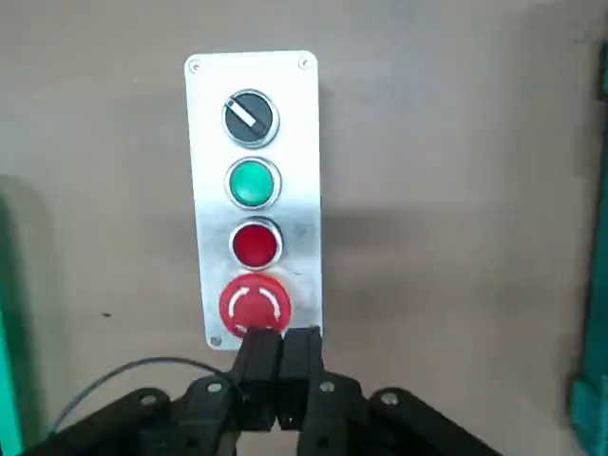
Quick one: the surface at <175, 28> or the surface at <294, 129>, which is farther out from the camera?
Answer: the surface at <175, 28>
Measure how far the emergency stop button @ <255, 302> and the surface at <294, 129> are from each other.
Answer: about 9.4 cm
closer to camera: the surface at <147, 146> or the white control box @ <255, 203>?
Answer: the white control box @ <255, 203>
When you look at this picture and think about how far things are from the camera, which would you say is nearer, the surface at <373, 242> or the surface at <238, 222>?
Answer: the surface at <238, 222>
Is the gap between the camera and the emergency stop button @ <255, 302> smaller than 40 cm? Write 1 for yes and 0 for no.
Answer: 1
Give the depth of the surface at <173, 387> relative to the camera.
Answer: about 30.4 cm
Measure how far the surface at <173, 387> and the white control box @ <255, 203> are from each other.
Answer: about 19.9 cm
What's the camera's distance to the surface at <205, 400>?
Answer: about 9.8 cm
